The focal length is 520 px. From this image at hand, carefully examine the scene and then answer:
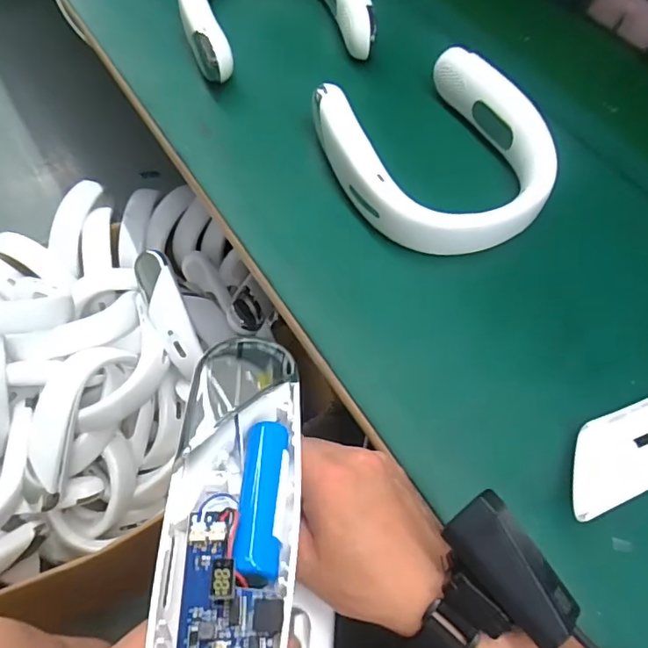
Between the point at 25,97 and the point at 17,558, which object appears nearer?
the point at 17,558

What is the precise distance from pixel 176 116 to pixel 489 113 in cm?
30.7

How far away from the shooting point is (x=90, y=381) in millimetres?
681

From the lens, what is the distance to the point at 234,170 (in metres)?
0.505

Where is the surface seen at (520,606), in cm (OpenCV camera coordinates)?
(9.3, 13.4, 24.8)

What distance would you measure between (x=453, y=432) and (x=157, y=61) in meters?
0.494

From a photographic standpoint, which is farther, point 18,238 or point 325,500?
point 18,238

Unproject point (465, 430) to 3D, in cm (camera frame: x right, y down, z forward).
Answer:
(10.3, 7.7, 37.9)

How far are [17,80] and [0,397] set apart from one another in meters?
1.705

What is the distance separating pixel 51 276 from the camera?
0.829 meters

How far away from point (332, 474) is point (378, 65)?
18.25 inches

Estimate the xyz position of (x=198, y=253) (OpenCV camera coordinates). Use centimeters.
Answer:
(-20.5, -11.5, 84.9)

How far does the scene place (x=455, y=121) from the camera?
20.81 inches

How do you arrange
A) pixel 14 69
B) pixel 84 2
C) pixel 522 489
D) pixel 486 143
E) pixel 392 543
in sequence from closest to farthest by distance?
pixel 392 543 → pixel 522 489 → pixel 486 143 → pixel 84 2 → pixel 14 69

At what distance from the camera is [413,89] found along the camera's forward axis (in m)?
0.555

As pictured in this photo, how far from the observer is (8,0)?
1.989 m

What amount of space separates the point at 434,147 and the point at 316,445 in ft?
1.193

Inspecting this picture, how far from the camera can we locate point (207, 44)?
1.687ft

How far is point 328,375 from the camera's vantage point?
394mm

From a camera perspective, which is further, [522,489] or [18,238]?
[18,238]

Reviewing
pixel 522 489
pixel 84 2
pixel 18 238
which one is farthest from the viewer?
pixel 18 238

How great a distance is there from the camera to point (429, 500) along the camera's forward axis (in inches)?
13.43

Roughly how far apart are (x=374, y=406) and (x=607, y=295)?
219 millimetres
